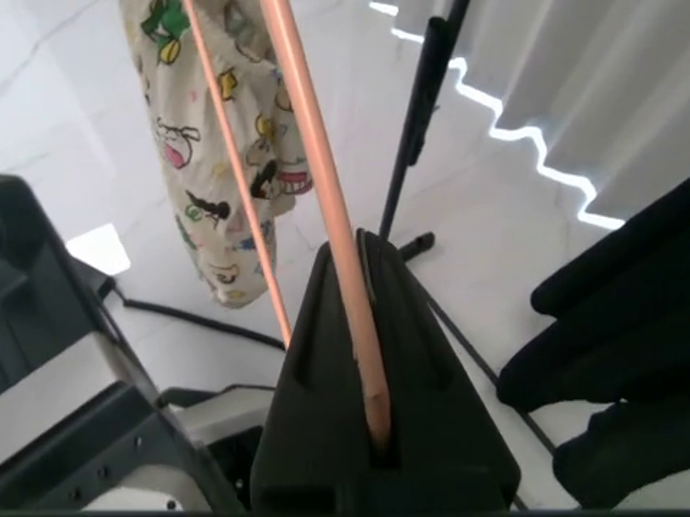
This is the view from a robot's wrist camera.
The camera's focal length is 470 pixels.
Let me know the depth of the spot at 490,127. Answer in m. The depth is 1.50m.
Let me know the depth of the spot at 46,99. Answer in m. The depth is 1.41m.
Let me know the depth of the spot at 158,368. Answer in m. The depth is 1.13m.
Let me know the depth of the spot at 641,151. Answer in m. The depth is 1.13m.
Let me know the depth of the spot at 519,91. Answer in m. The depth is 1.35m.
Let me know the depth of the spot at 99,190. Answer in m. The depth is 1.29m.
